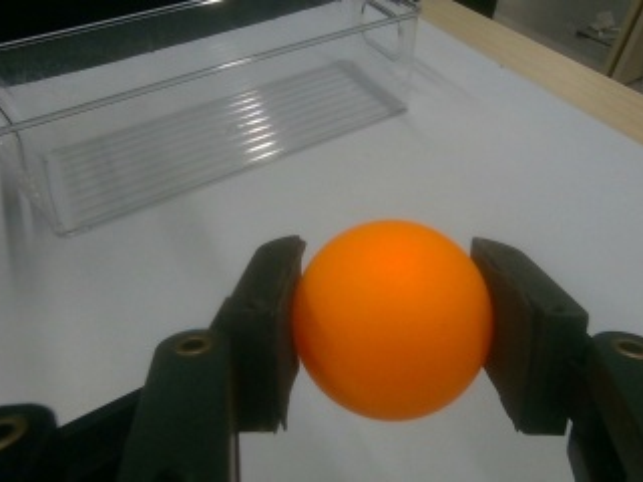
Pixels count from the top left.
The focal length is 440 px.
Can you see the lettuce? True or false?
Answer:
False.
